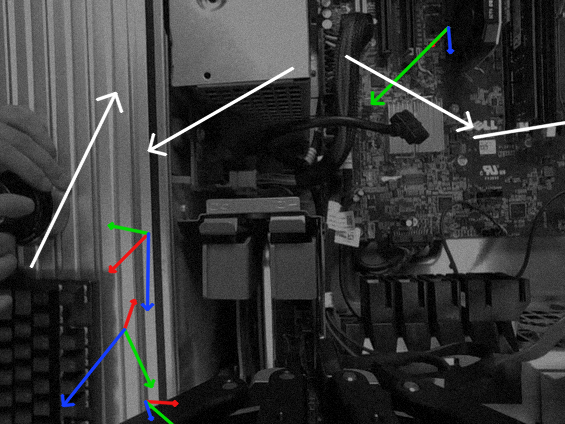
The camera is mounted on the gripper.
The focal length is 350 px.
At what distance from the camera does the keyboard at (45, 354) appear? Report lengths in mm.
I'd estimate 302 mm.
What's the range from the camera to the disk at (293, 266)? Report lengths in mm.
162 mm.
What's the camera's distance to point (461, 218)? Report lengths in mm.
It's about 289 mm away.
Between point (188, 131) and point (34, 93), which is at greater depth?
Point (34, 93), I'd say.
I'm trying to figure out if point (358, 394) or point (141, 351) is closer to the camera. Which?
Point (358, 394) is nearer the lens.
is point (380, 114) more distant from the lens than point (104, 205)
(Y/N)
N
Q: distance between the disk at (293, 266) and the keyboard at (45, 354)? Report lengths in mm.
I'd say 274 mm.
